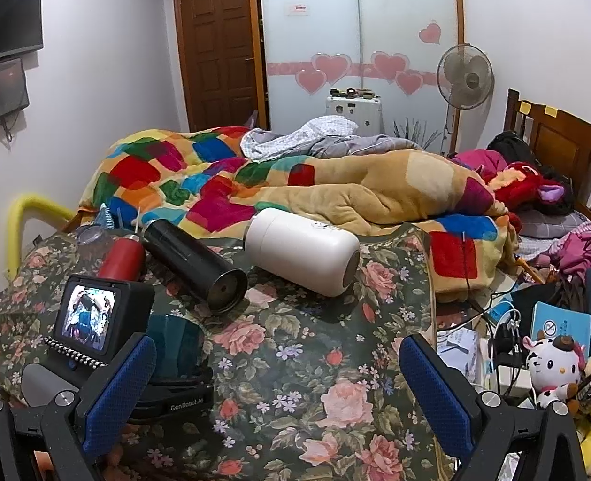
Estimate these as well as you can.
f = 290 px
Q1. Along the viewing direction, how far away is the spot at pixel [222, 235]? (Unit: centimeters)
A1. 62.2 centimeters

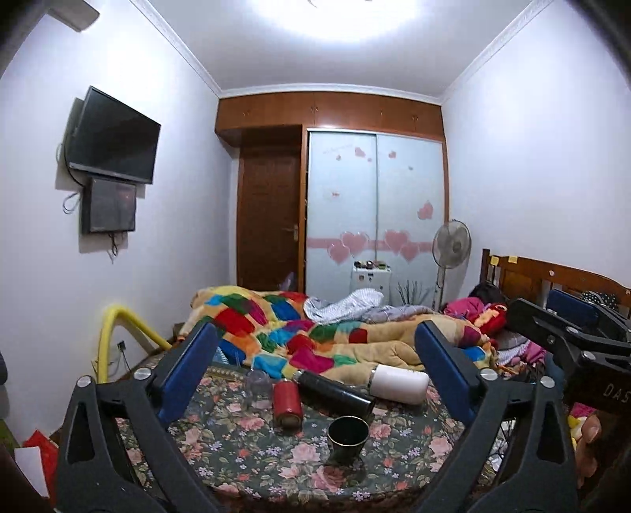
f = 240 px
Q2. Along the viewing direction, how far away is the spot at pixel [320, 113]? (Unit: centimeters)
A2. 227.4 centimeters

